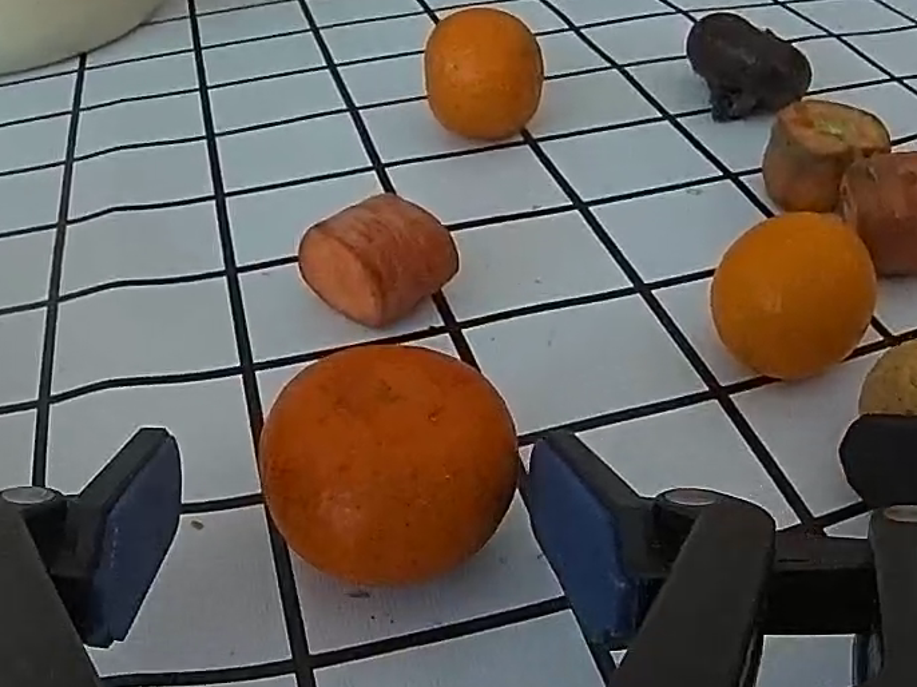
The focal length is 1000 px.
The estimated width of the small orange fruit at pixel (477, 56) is 35 mm.
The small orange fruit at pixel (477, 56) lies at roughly 284 mm from the camera.
